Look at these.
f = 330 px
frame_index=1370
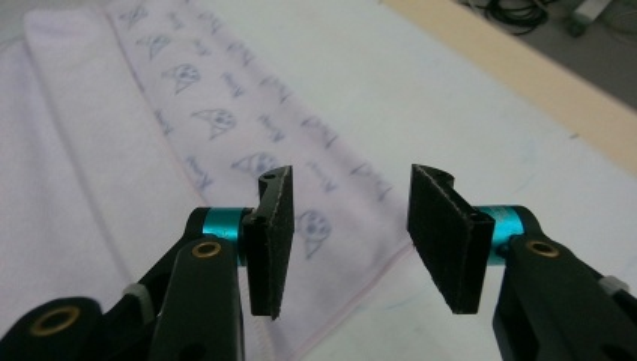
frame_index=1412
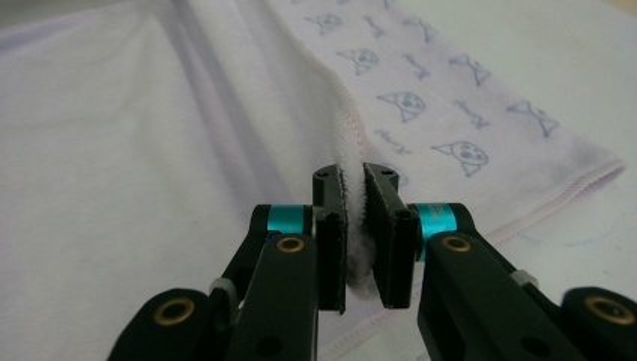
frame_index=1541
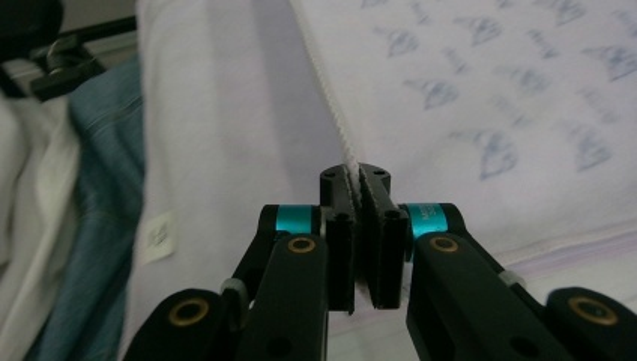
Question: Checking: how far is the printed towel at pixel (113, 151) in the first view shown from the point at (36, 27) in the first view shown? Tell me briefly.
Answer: Roughly 18.0 cm.

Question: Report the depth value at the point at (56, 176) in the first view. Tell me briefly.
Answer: Maybe 23.0 cm.

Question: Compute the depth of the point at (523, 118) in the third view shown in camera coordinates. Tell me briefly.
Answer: About 18.3 cm.

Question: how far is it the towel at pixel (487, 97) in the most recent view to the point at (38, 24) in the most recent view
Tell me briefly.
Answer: Roughly 43.0 cm.

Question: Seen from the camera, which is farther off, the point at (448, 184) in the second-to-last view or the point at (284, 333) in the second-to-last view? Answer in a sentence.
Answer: The point at (448, 184) in the second-to-last view is deeper.

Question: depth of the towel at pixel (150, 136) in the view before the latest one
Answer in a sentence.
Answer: I'd say 22.4 cm.

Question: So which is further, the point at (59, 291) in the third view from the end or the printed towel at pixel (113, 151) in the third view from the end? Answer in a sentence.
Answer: It's the printed towel at pixel (113, 151) in the third view from the end.

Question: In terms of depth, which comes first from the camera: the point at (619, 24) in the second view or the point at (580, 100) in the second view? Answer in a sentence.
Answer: That would be the point at (580, 100) in the second view.

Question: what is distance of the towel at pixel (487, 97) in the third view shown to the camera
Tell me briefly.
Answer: Roughly 19.1 cm from the viewpoint.

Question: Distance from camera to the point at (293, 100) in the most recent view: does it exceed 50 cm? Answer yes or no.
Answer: no

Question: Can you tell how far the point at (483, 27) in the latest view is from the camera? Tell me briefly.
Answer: Maybe 22.0 cm.

